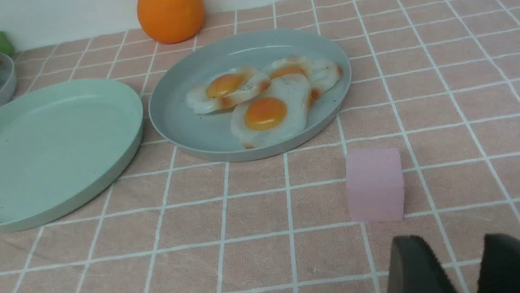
### If a detector's box slid from the eggs at pixel [260, 113] onto the pink cube at pixel [375, 183] by mistake, did it slide left or right?
right

### Which direction, left or right, must x grow across the image so that the pink cube at pixel [375, 183] gets a smaller x than the eggs at pixel [260, 113]?
left

### Discarding the one that sits higher in the picture, which of the eggs at pixel [260, 113] or the pink cube at pixel [375, 183] is kept?
the pink cube

